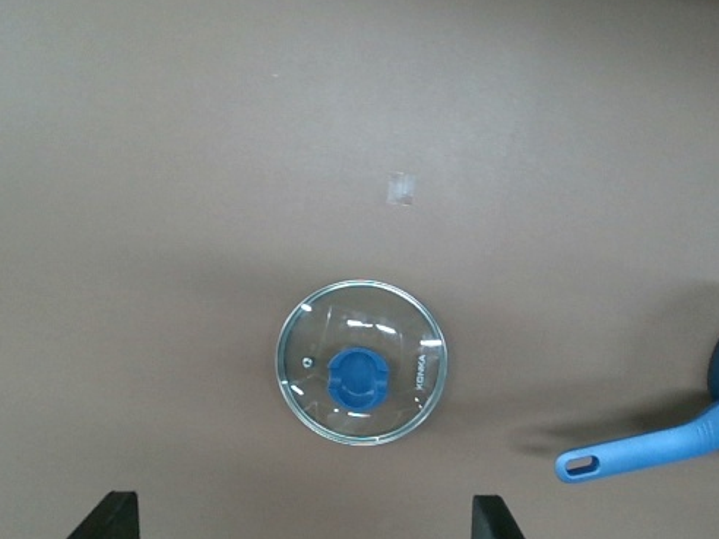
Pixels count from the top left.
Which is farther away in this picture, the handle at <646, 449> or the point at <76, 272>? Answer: The point at <76, 272>
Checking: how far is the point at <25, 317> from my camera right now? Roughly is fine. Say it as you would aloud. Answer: Twenty-three inches
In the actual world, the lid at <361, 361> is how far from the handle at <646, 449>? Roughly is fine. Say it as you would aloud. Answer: Ten inches
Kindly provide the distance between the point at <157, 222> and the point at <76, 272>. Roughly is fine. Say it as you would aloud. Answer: Four inches
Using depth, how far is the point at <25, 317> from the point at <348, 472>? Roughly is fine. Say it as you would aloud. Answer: Fifteen inches
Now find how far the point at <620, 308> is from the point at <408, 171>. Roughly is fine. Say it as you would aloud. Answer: Ten inches
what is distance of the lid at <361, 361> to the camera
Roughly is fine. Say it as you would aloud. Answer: Twenty inches
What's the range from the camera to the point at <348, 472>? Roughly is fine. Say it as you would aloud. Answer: Twenty-three inches
